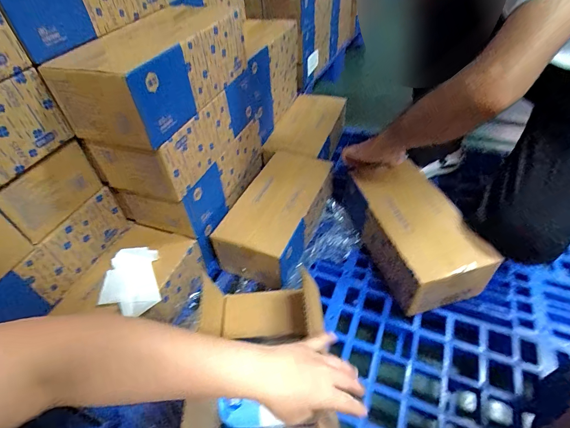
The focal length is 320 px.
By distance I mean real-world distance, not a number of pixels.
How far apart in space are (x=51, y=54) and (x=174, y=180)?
0.269 meters

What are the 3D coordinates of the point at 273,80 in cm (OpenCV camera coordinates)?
(-3.3, -37.6, 90.2)

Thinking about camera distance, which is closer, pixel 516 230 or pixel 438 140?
pixel 438 140

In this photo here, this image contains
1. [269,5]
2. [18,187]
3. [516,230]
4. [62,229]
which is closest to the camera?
[18,187]

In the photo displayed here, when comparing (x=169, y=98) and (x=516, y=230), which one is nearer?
(x=169, y=98)

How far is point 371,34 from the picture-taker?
5.514ft

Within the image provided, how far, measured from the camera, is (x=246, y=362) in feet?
1.075

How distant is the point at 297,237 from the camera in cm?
68.5

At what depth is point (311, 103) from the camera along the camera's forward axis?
1020 millimetres

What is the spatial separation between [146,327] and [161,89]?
34.7cm

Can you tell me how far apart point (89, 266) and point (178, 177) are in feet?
0.871

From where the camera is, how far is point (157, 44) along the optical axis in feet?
1.952

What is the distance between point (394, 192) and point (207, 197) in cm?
41.0

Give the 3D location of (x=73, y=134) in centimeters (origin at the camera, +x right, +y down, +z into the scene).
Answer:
(-36.2, -13.6, 53.5)

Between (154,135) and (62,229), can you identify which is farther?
(62,229)

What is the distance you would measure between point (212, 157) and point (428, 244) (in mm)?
462

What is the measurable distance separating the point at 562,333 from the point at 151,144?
792 millimetres

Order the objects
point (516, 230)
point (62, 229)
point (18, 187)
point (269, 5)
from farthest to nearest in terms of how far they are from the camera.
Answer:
point (269, 5)
point (516, 230)
point (62, 229)
point (18, 187)

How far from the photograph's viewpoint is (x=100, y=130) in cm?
50.8

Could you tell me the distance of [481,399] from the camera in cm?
55.2

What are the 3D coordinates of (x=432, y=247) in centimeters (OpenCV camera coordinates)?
(28.3, 6.4, 62.6)

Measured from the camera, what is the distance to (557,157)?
572mm

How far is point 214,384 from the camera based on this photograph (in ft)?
1.017
